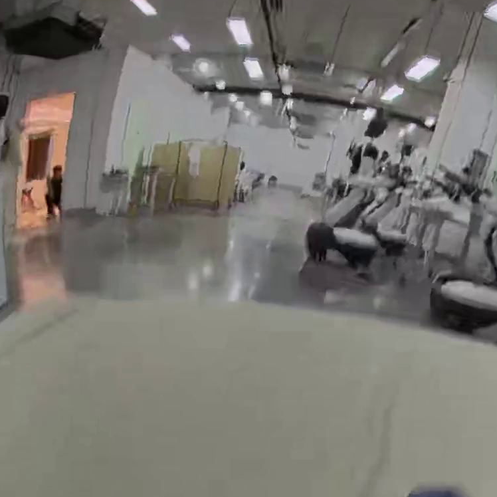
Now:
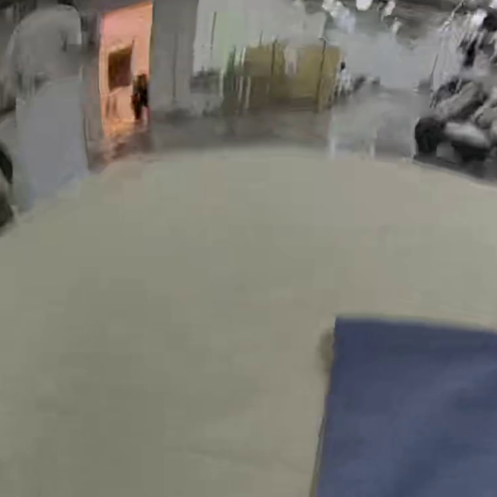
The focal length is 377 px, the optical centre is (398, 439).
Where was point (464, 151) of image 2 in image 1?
[351, 254]
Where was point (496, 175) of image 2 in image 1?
[382, 275]
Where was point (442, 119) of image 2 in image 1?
[331, 226]
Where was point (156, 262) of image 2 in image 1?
[101, 448]
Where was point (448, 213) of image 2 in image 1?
[325, 373]
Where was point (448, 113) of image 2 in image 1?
[337, 219]
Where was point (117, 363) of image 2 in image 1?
out of view
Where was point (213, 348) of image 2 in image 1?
out of view
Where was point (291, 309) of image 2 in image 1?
out of view
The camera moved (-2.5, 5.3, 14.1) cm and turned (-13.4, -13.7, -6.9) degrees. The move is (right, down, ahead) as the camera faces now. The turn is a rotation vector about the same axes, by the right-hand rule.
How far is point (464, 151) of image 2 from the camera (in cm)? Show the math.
In image 1: (351, 254)
Lens distortion: too large to triangulate
Depth ≈ 267.2 cm
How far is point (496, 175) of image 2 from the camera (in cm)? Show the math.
In image 1: (382, 275)
Lens distortion: too large to triangulate
Depth ≈ 288.9 cm
